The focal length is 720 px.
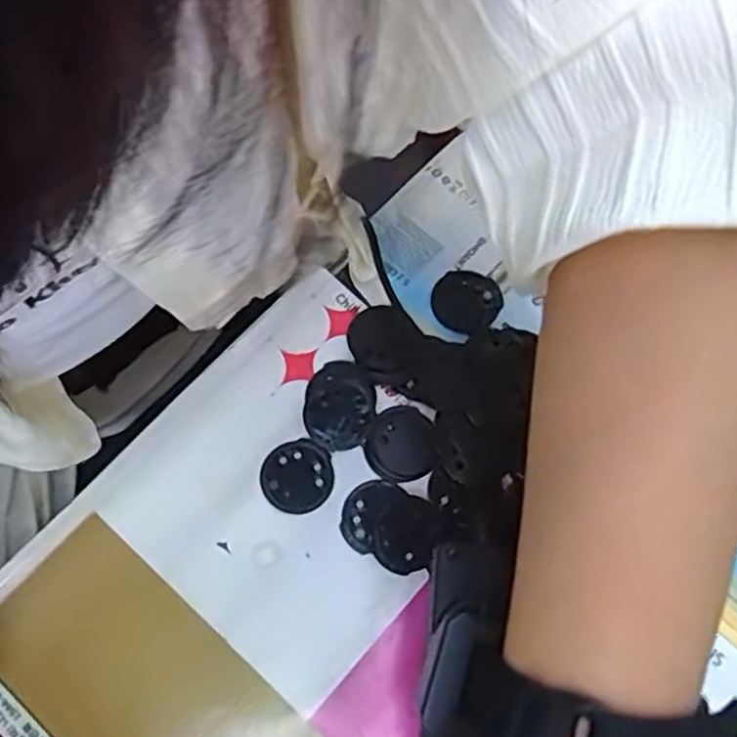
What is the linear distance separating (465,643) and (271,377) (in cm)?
14.4

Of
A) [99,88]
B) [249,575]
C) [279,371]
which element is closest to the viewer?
[99,88]

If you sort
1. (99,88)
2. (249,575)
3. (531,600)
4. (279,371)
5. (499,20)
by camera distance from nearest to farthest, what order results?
(99,88) → (499,20) → (531,600) → (249,575) → (279,371)

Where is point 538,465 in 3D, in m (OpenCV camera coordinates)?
(0.047, 0.028, 0.202)

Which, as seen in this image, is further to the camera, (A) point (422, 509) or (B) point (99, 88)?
(A) point (422, 509)

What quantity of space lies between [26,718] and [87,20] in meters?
0.241

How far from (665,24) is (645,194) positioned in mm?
34

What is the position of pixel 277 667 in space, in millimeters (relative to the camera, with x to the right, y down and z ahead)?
(-35, 114, 263)

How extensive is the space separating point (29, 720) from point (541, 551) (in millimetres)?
201

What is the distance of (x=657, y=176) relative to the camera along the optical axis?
16.6 centimetres

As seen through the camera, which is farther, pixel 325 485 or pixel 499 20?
pixel 325 485

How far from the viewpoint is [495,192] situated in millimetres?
203

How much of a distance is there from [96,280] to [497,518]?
17.6 centimetres

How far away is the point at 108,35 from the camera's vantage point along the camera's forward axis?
0.452 feet

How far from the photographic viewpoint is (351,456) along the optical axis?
295 mm

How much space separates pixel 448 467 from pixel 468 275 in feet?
0.289

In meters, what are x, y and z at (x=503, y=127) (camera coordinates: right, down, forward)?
(0.034, -0.060, 0.190)

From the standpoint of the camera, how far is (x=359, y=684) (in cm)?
26.6

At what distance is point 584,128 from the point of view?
0.184 metres

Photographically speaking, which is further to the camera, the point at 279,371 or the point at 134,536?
the point at 279,371

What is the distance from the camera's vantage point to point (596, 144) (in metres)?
0.183

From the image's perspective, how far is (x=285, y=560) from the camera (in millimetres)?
279

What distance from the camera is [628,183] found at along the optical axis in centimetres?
16.8
